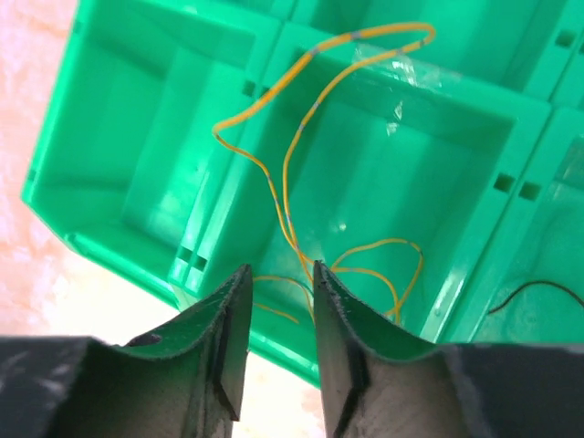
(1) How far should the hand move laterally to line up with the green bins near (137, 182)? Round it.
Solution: Left: 12cm
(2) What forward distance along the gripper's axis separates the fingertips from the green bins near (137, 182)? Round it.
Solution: About 12cm
